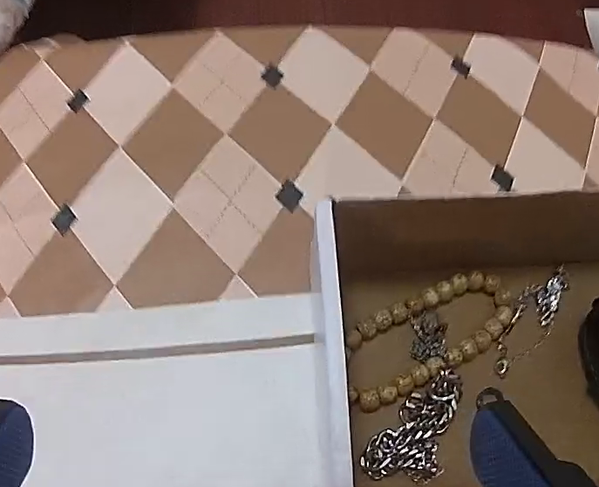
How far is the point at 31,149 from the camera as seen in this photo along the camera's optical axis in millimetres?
288

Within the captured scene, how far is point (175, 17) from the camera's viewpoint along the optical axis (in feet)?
3.221

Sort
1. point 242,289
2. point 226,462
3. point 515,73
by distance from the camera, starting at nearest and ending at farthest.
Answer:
point 226,462 < point 242,289 < point 515,73

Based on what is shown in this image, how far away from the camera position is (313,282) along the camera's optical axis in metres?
0.253

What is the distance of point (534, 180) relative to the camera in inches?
11.35

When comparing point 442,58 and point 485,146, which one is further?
point 442,58

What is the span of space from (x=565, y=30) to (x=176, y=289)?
1124mm

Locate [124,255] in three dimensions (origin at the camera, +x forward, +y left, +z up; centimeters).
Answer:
(26.0, 8.8, -0.6)

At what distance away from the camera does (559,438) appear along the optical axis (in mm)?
225

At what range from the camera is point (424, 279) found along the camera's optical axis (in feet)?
0.834

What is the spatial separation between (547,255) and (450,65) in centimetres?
14.1

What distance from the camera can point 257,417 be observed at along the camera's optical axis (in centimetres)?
22.9

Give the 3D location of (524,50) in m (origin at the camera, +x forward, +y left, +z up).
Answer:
(0.333, -0.159, 0.133)

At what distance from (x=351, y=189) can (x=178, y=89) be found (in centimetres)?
12.2

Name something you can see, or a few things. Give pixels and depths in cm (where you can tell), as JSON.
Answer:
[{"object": "silver chain", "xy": [413, 426]}, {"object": "open cardboard box", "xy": [326, 346]}, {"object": "silver charm", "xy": [545, 298], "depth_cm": 25.3}, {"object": "wooden bead bracelet", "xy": [419, 302]}]

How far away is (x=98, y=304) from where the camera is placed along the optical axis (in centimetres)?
24.9

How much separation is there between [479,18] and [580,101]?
32.09 inches

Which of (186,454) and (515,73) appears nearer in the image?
(186,454)
